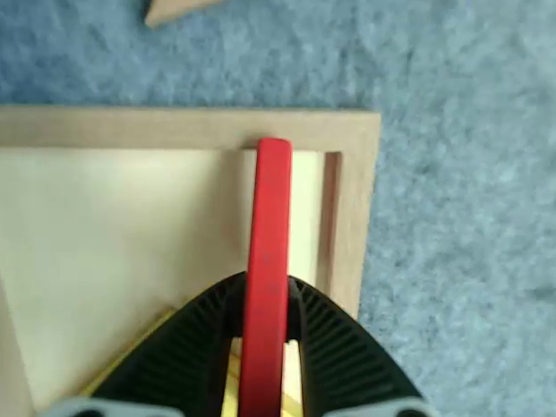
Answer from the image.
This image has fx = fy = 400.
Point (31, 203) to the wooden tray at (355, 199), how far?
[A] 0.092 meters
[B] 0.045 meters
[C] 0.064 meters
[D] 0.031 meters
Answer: A
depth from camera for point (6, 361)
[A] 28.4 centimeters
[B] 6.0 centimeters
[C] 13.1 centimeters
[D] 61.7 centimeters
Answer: C
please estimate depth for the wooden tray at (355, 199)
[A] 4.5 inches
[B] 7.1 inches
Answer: A
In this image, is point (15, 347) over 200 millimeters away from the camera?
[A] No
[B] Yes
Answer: A
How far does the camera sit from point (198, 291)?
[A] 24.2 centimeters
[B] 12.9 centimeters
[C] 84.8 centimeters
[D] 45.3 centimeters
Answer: B
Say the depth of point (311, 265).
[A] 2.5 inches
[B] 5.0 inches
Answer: B
